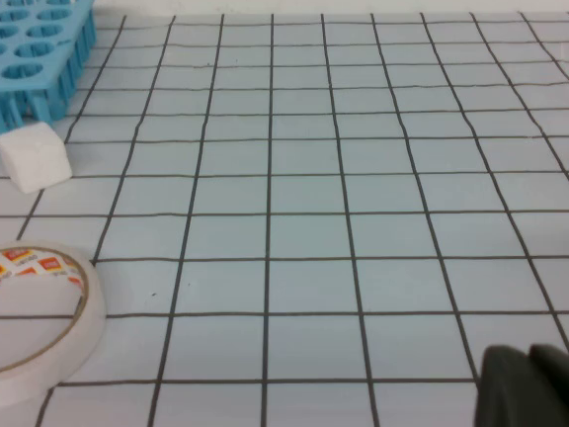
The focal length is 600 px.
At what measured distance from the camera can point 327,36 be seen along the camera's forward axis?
20.55 inches

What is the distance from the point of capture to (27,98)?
389 millimetres

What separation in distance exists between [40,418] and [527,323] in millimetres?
224

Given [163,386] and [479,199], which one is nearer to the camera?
[163,386]

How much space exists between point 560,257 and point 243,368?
0.599 ft

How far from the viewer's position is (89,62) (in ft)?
1.572

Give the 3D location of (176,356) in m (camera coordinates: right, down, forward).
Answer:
(-0.049, 0.065, 0.270)

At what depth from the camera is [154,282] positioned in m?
0.304

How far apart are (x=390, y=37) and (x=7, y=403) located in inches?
16.26

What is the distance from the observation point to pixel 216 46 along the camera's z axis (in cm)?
50.3

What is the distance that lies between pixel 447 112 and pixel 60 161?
26.5 cm

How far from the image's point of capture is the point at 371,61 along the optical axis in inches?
19.21

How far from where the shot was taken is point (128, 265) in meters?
0.313

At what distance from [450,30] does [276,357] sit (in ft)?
1.240

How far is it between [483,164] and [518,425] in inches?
12.75

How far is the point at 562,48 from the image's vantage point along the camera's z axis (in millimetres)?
512

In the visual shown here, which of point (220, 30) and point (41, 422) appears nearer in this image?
point (41, 422)

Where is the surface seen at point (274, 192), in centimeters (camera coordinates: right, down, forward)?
(-0.6, -1.3, 36.1)

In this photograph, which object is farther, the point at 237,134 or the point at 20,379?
the point at 237,134

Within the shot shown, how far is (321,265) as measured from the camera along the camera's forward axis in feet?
1.035

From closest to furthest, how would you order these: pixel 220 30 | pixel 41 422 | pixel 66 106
pixel 41 422
pixel 66 106
pixel 220 30

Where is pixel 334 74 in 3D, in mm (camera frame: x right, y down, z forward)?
(39, -109, 471)

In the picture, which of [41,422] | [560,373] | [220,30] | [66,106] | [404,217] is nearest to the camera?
[560,373]
